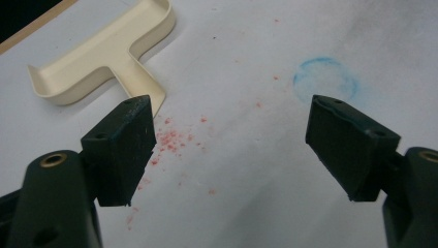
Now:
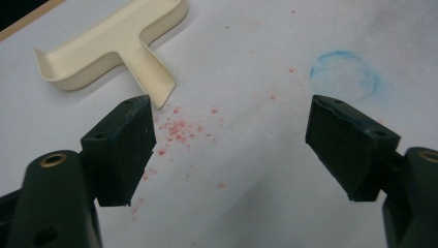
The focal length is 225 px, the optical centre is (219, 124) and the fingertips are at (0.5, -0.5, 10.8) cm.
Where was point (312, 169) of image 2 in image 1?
[298, 173]
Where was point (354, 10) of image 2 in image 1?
[333, 18]
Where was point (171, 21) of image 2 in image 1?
[160, 33]
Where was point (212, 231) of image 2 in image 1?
[204, 237]
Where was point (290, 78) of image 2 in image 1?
[275, 85]
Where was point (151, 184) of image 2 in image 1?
[145, 193]
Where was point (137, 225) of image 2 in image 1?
[133, 234]
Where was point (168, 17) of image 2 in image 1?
[158, 29]
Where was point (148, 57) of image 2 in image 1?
[138, 70]
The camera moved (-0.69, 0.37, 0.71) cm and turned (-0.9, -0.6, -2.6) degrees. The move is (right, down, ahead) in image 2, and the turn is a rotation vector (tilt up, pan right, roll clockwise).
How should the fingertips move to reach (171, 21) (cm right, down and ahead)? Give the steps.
In image 1: (160, 33)
Lens distortion: small
With the camera's turn undone = (160, 33) rotated by (0.9, 0.6, 2.6) degrees = (166, 27)
Disparity in y = 27 − 21 = 6 px, too small to triangulate
Depth ≈ 23.4 cm
Right of the camera = (x − centre x) × depth / focal length = (171 − 219) × 23.4 / 225 = -5.0 cm
Down from the camera = (y − centre y) × depth / focal length = (21 − 124) × 23.4 / 225 = -10.7 cm
Offset = (right, down, depth) − fingertips = (-5.0, -10.7, 23.4) − (0.5, -0.5, 10.8) = (-5.5, -10.2, 12.6) cm
Would closing now pinch that exact spot? no
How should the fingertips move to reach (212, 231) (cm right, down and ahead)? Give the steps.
In image 1: (204, 237)
Lens distortion: small
With the camera's turn undone = (204, 237) rotated by (0.9, 0.6, 2.6) degrees = (201, 232)
Disparity in x = 201 − 212 = -11 px
Pixels from centre = 201 − 219 = -18 px
Depth = (focal length × move right − pixels from centre × move ahead) / disparity = (225 × (-0.69) − (-18) × 0.71) / (-11) = (-155.25 − (-12.78)) / (-11) = -142.47 / (-11) = 13.0 cm
Right of the camera = (x − centre x) × depth / focal length = (212 − 219) × 13.0 / 225 = -0.4 cm
Down from the camera = (y − centre y) × depth / focal length = (231 − 124) × 13.0 / 225 = 6.2 cm
Offset = (right, down, depth) − fingertips = (-0.4, 6.2, 13.0) − (0.5, -0.5, 10.8) = (-0.9, 6.7, 2.2) cm
Would closing now pinch that exact spot? no
